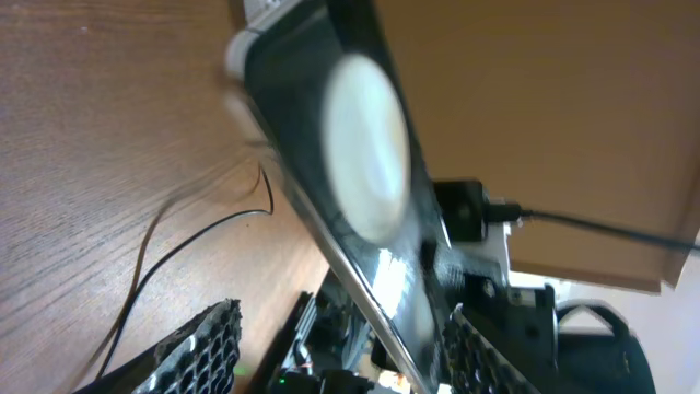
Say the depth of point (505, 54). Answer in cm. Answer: It's roughly 72.9 cm from the lens.
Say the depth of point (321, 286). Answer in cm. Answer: It's roughly 83.7 cm from the lens.
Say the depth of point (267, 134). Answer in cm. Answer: It's roughly 7.0 cm from the lens.
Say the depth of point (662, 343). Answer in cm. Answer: It's roughly 252.3 cm from the lens.
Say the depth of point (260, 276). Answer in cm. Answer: It's roughly 54.1 cm from the lens.
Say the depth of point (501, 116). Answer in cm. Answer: It's roughly 77.6 cm from the lens.
